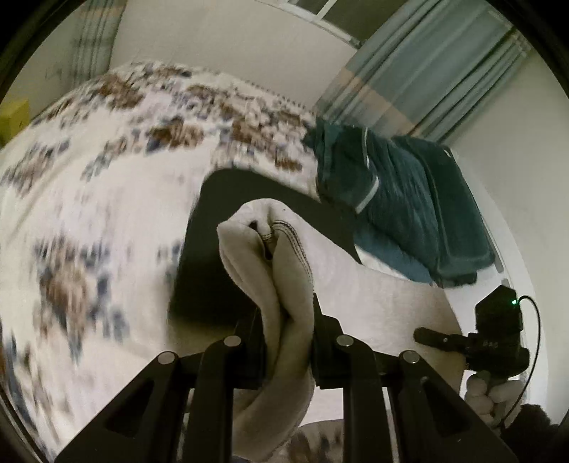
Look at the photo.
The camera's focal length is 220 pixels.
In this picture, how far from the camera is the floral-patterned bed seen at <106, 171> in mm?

314

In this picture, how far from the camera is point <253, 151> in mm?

565

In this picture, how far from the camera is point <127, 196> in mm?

322

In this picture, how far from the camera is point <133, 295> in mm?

263

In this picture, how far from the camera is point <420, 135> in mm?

1058

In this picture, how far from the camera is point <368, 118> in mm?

1089

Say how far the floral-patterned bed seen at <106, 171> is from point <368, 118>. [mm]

1291

